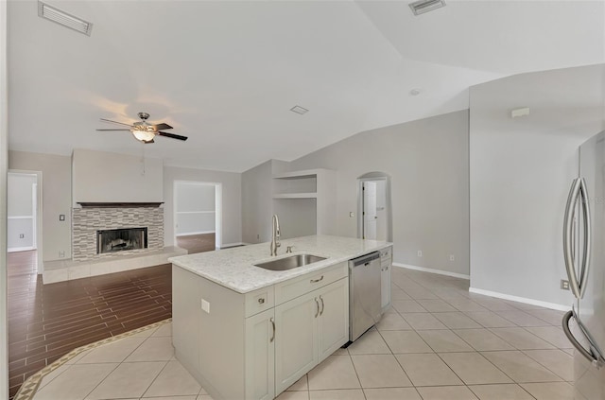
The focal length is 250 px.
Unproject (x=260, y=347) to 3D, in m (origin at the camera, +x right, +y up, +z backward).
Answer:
(-0.28, -0.96, -1.64)

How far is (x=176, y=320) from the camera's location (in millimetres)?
2248

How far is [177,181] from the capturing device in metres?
6.80

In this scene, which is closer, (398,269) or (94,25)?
(94,25)

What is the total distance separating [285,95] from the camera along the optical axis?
13.6 feet

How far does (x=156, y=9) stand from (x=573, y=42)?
4213 millimetres

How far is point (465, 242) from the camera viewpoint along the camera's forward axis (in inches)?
179

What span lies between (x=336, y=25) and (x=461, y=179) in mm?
3529

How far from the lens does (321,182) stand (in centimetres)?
622

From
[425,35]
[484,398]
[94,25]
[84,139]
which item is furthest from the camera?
[84,139]

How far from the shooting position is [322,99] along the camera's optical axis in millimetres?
4445

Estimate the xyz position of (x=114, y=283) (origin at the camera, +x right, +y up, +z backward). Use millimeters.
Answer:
(-3305, -1465, -4414)

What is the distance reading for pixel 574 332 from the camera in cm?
155

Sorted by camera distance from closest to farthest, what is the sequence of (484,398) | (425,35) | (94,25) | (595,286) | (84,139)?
1. (595,286)
2. (484,398)
3. (94,25)
4. (425,35)
5. (84,139)

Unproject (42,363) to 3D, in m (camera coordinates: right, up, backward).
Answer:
(-2.31, -1.45, -2.22)

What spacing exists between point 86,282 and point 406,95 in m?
6.55

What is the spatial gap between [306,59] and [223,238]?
5881 mm

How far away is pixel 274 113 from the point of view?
15.5 feet

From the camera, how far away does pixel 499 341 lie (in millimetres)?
2566

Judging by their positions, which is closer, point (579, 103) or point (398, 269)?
point (579, 103)

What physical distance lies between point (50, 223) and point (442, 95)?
770 cm

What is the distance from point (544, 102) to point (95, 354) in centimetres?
595

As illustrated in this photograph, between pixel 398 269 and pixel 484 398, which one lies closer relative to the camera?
pixel 484 398
